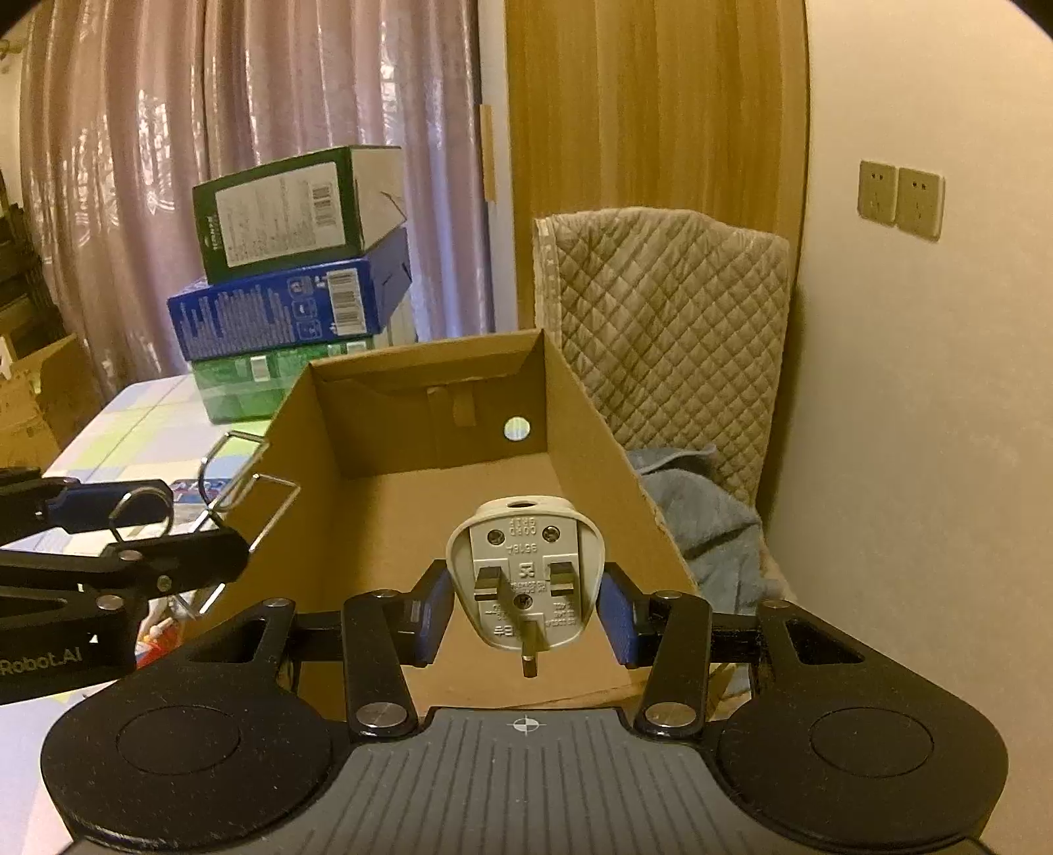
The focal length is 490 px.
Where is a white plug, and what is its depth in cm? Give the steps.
Location: (524, 562)
Opposite edges: (475, 514), (583, 629)
Size in the image = √((583 - 475)² + (629 - 514)²) = 158 px
Actual size ≈ 4.3 cm
Distance from the camera = focal length · actual size / size in the image = 490 · 4.3 / 158 = 13.3 cm
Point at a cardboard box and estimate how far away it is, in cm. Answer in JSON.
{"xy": [320, 206], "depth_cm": 43.4}
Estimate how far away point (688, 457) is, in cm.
75.1
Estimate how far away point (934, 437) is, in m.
0.485
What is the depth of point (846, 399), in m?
0.667
